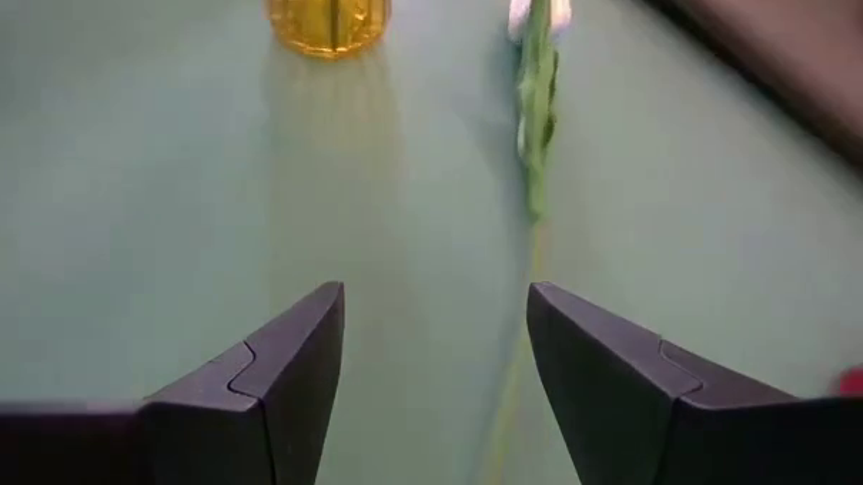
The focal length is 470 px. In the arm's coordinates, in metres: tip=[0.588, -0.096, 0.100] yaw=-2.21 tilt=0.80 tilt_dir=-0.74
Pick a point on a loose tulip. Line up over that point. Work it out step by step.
Loose tulip: pixel (534, 104)
Where the gripper would land: (405, 366)
Error right in the image ≈ 0.064 m
Error up in the image ≈ 0.127 m
Image right, in the arm's axes = (cos(yaw), sin(yaw)) = (cos(-2.21), sin(-2.21)) = (-0.597, -0.803)
Image up, in the arm's axes = (-sin(yaw), cos(yaw)) = (0.803, -0.597)
Move = error right · image right + error up · image up = 0.064 · (-0.597, -0.803) + 0.127 · (0.803, -0.597) = (0.064, -0.127) m
Goal = tip + move = (0.588, -0.096) + (0.064, -0.127) = (0.652, -0.223) m
Distance to move = √(0.064² + (-0.127)²) = 0.142 m
Already lined up (within 0.02 m)? 0.142 ≥ 0.02, so no
